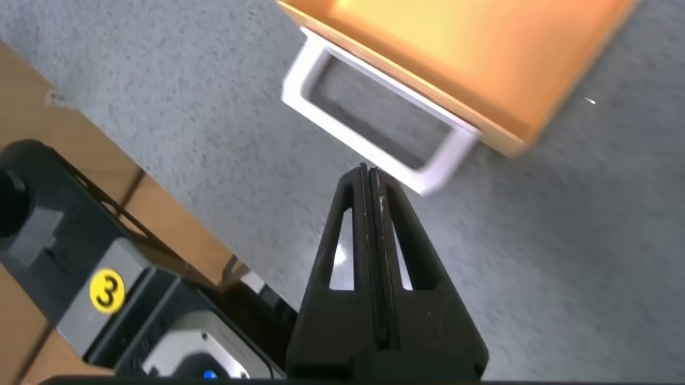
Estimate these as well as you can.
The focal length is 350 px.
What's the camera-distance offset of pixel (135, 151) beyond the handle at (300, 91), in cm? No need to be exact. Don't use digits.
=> nine centimetres
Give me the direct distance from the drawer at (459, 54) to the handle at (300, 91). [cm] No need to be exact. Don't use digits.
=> thirteen centimetres
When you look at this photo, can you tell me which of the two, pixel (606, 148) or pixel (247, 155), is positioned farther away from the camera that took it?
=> pixel (247, 155)
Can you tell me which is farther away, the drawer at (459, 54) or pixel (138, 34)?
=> pixel (138, 34)
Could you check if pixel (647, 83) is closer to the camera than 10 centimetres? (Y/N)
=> N
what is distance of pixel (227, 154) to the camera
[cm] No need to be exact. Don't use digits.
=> thirty-three centimetres
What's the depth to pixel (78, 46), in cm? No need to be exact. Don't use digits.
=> thirty-nine centimetres
